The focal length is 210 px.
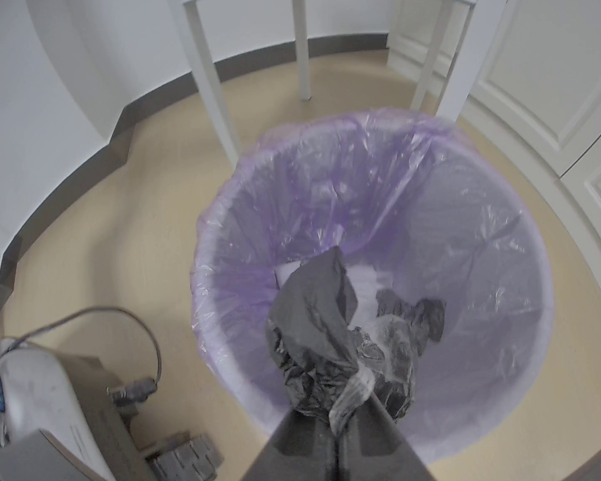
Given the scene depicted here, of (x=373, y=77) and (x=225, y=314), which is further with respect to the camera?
(x=373, y=77)

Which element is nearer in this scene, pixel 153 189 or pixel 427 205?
pixel 427 205

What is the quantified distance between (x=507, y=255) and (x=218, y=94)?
0.420m

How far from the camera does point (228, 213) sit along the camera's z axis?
0.139 m

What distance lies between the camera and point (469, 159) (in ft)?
0.448

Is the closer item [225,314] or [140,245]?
[225,314]

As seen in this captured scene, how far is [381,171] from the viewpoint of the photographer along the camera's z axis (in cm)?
17.5

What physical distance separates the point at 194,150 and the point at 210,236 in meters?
0.563

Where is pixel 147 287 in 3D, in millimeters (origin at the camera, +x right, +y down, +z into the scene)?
(-312, 86, 387)

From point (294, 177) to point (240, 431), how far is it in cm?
36.0

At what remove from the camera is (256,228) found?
16.5 centimetres

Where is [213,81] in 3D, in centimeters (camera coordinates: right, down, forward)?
(-13.8, -24.1, 28.2)

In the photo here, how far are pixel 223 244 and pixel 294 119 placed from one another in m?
0.565

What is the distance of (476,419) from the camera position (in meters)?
0.062

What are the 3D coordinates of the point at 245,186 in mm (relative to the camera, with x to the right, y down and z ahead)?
(-39, -38, 149)

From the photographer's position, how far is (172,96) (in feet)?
2.406

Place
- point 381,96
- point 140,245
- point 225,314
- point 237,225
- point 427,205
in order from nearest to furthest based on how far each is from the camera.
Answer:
1. point 225,314
2. point 237,225
3. point 427,205
4. point 140,245
5. point 381,96

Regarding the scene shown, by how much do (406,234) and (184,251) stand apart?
40.1cm

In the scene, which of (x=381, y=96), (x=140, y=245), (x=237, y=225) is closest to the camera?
(x=237, y=225)

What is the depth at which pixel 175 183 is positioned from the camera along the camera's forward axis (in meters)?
0.513

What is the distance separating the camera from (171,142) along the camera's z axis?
24.04 inches

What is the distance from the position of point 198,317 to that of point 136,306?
0.400 metres

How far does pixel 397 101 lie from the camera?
1.955 ft
